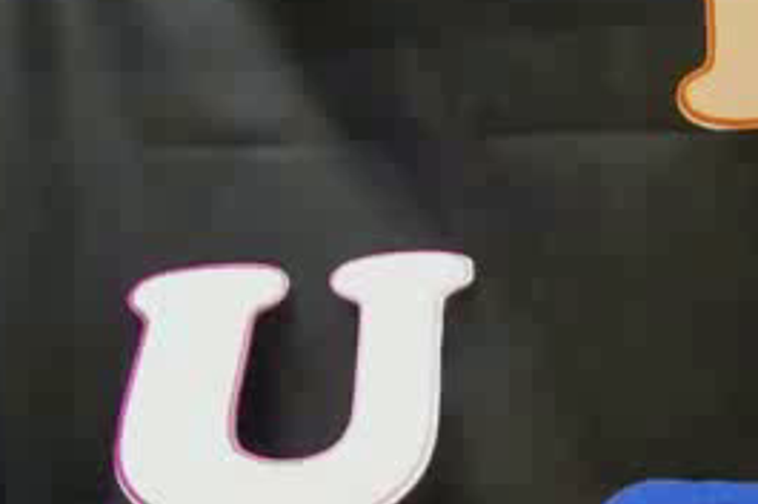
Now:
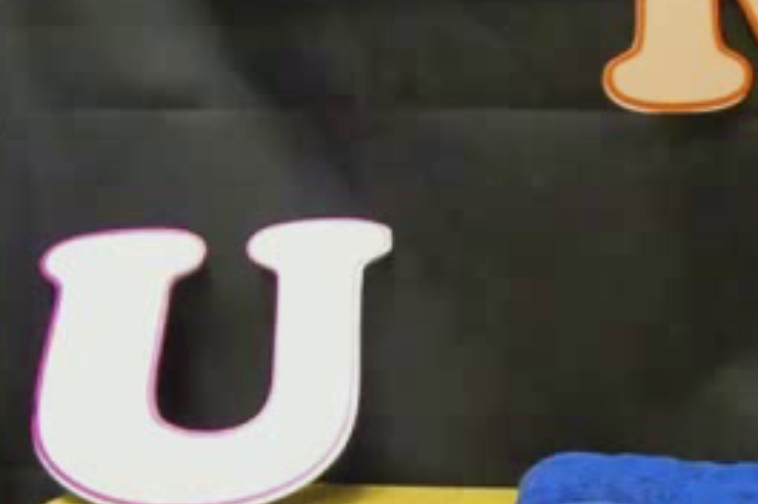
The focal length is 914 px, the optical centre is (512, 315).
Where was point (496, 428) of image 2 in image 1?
[580, 457]
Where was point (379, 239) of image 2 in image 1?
[460, 269]
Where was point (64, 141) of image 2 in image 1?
[150, 181]
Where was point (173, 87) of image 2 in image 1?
[254, 124]
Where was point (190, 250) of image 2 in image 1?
[273, 284]
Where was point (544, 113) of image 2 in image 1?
[620, 135]
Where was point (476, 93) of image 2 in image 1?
[551, 118]
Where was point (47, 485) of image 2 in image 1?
out of view
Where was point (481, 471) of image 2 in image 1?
[564, 501]
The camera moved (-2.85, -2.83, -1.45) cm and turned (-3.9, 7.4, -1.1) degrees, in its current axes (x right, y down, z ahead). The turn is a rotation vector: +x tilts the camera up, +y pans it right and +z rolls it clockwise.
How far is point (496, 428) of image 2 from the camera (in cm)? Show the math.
Match in image 1: (580, 457)
Lens distortion: too large to triangulate
Estimated depth ≈ 84.2 cm
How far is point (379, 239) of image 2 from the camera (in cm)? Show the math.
Match in image 1: (460, 269)
Lens distortion: too large to triangulate
Estimated depth ≈ 82.9 cm
